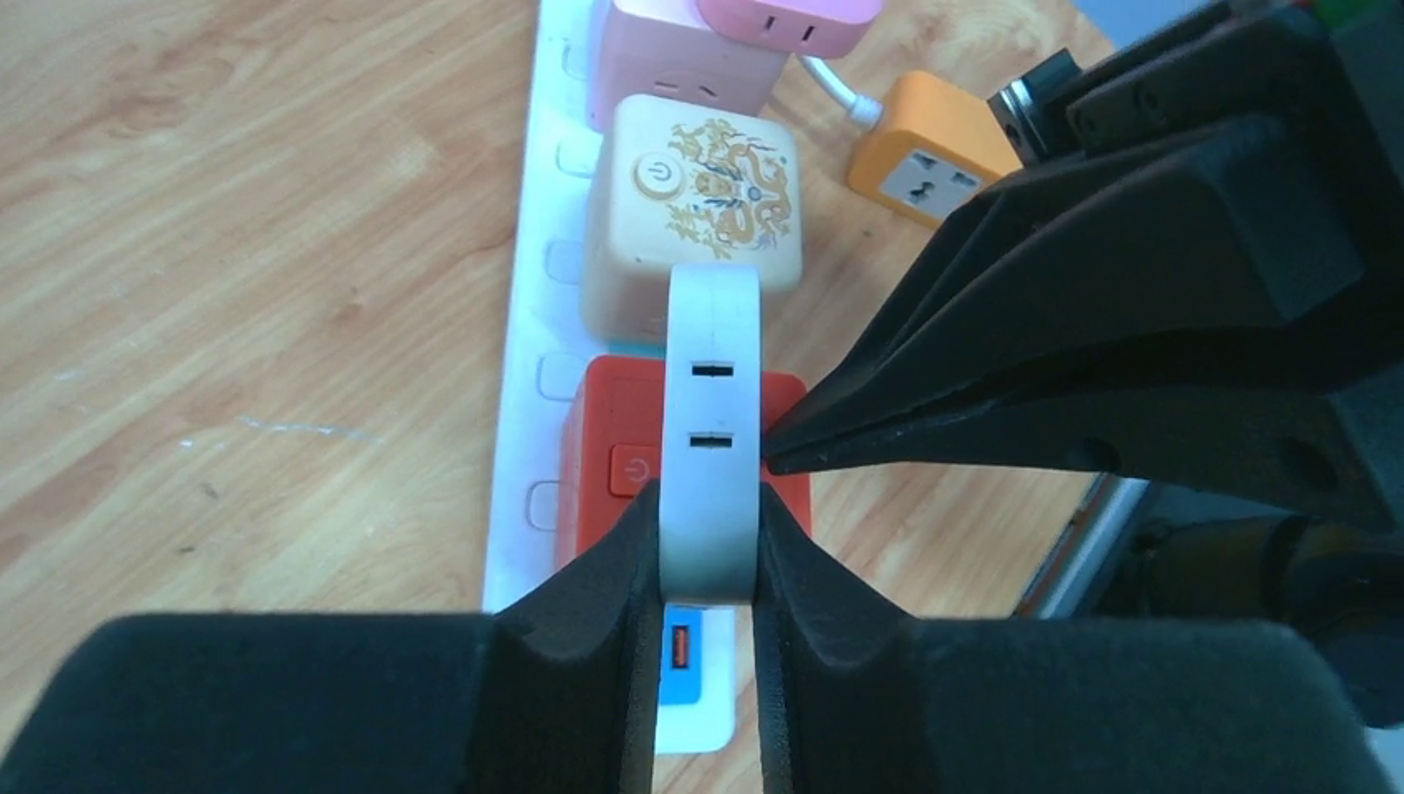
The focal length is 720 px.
1. The spot occupied by the white strip at (709, 478) is where the beige cube at (694, 189) needs to end up; what move in the camera's left/right, up/down and forward/back directions gets it there? Give it in cm.
0.5 right, 7.1 down, 8.0 back
2. In this gripper camera view, is the white strip narrow enough to fit between fingers that open to 3 centimetres?
Yes.
